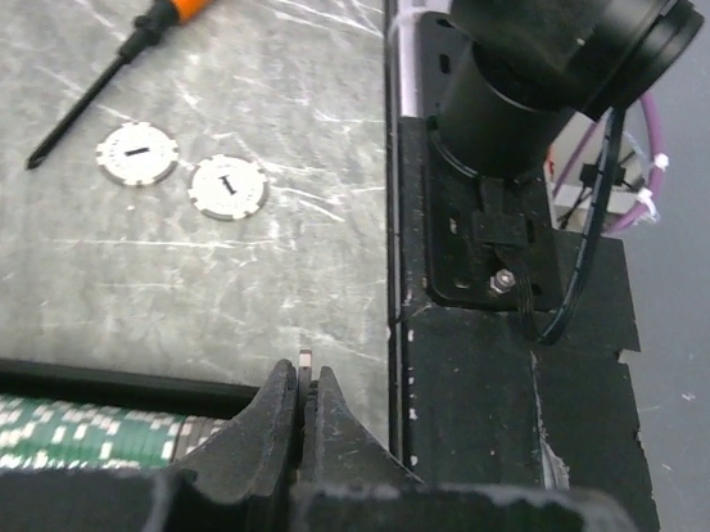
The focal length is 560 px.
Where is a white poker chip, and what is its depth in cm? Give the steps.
Position in the image: (230, 183)
Endpoints: (192, 181), (265, 196)
Apparent size = √((265 − 192)² + (196 − 181)²) = 75 px
Physical size ≈ 3.8 cm
Depth = focal length × physical size ÷ apparent size = 560 × 3.8 ÷ 75 = 28.4 cm
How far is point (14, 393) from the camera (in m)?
0.204
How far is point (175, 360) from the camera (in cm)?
24.9
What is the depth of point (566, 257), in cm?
29.4
